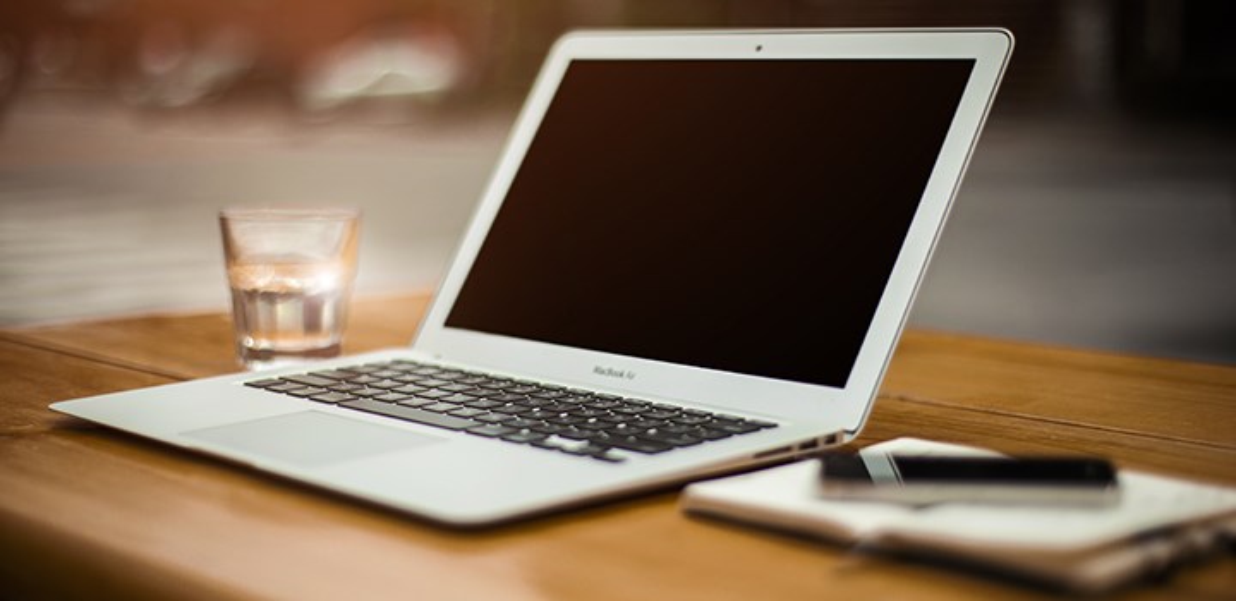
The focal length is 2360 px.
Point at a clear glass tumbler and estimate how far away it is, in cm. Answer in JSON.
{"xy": [289, 280], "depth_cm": 142.3}
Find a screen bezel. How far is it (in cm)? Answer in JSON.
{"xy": [713, 380], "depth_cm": 122.8}
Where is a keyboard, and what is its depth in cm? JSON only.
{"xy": [514, 407], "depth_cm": 118.1}
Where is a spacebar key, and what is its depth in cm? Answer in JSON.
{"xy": [409, 414], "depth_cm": 116.7}
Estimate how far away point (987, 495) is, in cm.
97.1
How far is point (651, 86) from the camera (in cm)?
137.8
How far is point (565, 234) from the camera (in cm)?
136.6
